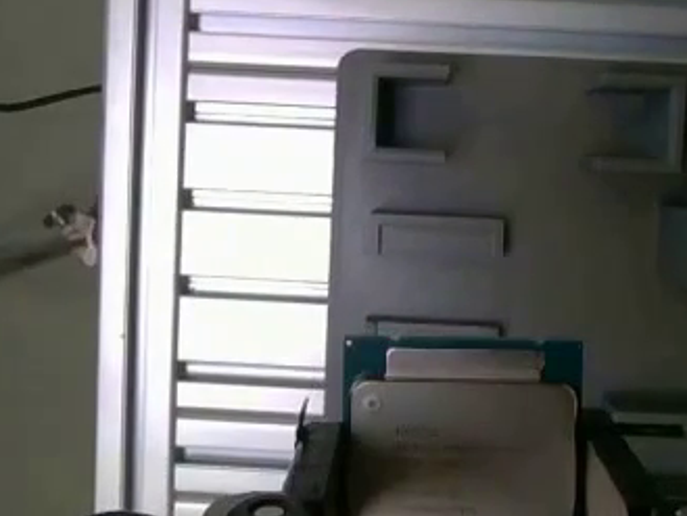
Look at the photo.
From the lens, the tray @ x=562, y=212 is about 358 millimeters away.
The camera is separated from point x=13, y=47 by 1217 millimeters.
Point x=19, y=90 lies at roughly 1224 millimeters from the camera.
